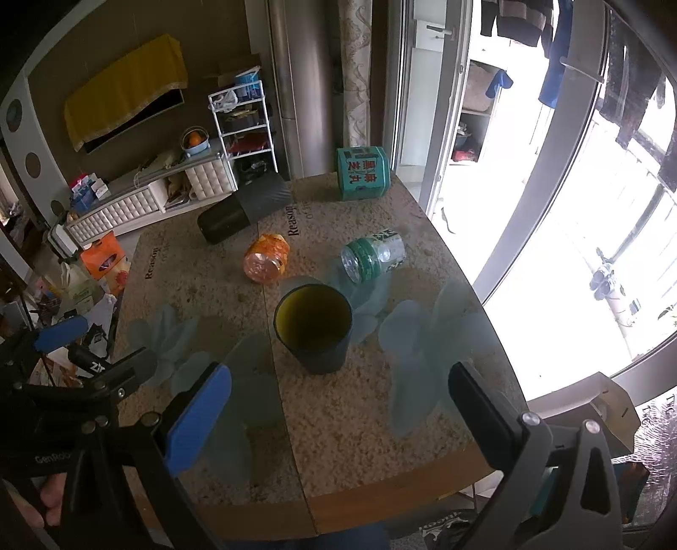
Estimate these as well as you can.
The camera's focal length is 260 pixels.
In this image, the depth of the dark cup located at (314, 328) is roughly 0.321 m.
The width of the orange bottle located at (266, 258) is 0.065 m.
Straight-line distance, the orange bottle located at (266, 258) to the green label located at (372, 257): 0.148 m.
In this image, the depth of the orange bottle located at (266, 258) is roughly 0.355 m.
